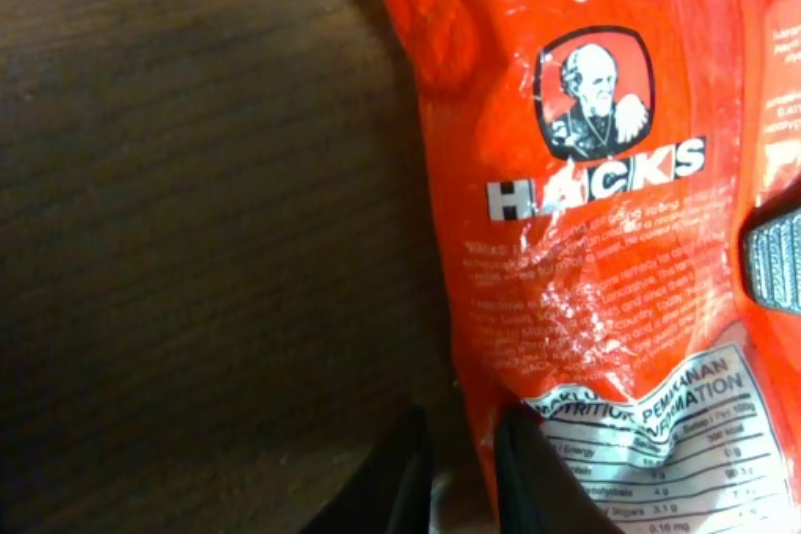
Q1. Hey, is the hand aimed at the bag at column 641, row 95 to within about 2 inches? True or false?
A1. false

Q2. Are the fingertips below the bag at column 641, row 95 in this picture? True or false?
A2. true

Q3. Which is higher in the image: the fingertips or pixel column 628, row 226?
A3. pixel column 628, row 226

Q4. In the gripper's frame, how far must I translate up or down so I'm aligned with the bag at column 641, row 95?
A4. up 2.3 inches

